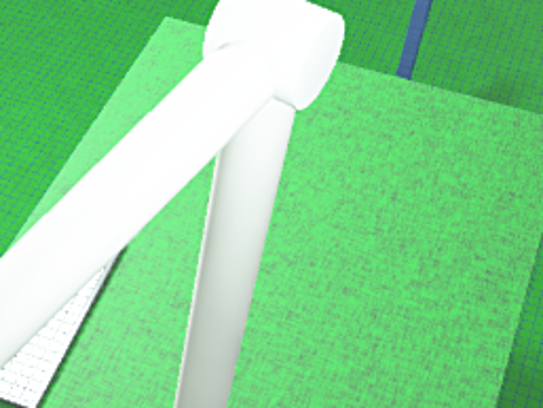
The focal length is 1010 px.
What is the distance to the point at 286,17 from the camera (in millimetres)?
840

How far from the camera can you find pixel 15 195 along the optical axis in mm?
2873

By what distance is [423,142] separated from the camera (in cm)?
189.7

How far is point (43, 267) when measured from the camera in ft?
2.474
